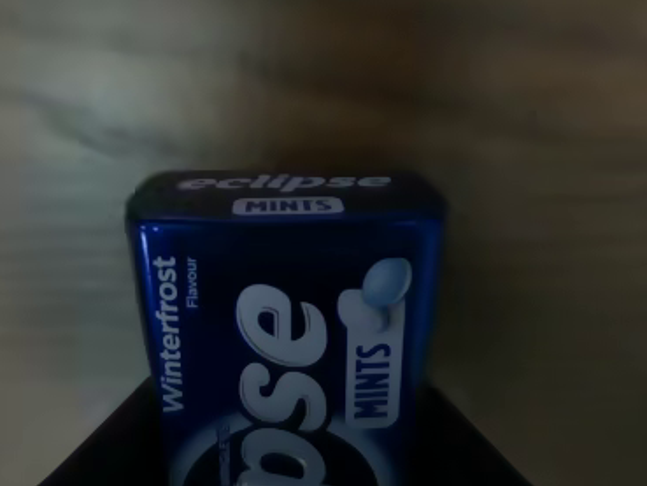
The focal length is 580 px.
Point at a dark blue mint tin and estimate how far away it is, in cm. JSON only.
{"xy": [290, 258], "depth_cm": 6.8}
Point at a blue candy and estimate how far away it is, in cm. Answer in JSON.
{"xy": [386, 279], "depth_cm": 6.9}
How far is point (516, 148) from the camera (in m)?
0.130
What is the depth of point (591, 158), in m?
0.131
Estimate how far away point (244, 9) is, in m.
0.124
